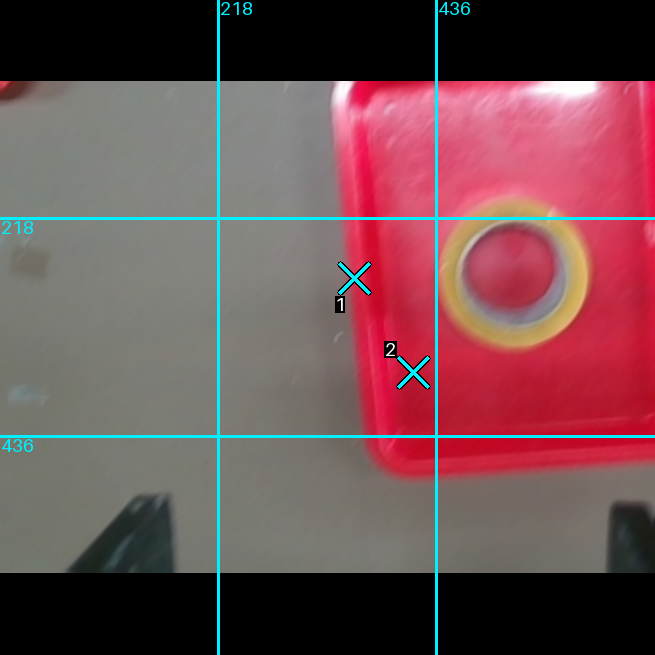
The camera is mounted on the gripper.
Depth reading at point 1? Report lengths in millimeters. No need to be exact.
Roughly 578mm
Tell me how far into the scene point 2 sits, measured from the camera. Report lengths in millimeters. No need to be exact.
Roughly 620mm
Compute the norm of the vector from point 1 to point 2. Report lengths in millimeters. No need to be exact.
Roughly 100mm
